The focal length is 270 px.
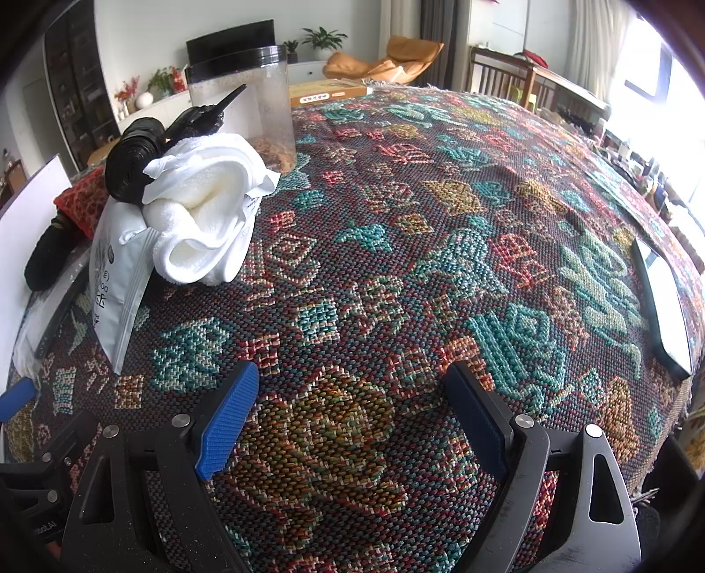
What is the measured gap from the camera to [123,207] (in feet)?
0.383

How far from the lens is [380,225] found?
0.177m

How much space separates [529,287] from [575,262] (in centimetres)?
6.6

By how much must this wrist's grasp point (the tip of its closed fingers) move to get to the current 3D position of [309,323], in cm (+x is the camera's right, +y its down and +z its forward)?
(-2.1, -2.1, 0.4)

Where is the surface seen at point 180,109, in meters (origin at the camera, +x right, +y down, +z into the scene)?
(-1.653, -1.794, 1.830)

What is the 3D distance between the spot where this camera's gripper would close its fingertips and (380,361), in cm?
1.6

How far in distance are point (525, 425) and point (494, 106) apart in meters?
0.660

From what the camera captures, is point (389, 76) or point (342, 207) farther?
point (389, 76)

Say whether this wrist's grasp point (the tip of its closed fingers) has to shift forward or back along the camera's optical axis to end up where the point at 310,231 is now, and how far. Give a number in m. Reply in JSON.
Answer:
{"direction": "forward", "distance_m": 0.046}

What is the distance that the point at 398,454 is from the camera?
9.4 cm

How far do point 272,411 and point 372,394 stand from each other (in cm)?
4.5

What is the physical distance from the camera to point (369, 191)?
0.204m

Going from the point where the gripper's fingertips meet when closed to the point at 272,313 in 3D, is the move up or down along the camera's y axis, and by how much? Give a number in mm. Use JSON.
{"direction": "up", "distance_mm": 26}

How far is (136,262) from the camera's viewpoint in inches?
3.95

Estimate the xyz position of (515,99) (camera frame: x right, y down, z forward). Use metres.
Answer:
(1.245, -1.446, 1.370)

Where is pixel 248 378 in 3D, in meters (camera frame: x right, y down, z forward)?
(-0.041, 0.035, 0.102)

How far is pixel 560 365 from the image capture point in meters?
0.110

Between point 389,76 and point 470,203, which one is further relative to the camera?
point 389,76

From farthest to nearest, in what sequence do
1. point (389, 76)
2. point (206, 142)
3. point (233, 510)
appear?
point (389, 76) → point (206, 142) → point (233, 510)

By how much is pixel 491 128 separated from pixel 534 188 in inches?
8.12

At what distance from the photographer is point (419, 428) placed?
3.97 inches

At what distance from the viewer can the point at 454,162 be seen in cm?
23.6

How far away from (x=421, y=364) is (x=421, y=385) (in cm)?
1.1

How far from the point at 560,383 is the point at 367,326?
0.110 m

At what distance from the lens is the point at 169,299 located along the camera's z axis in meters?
0.143

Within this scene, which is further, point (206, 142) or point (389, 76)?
point (389, 76)

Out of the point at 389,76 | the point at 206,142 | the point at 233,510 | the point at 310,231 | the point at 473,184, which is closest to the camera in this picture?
the point at 233,510
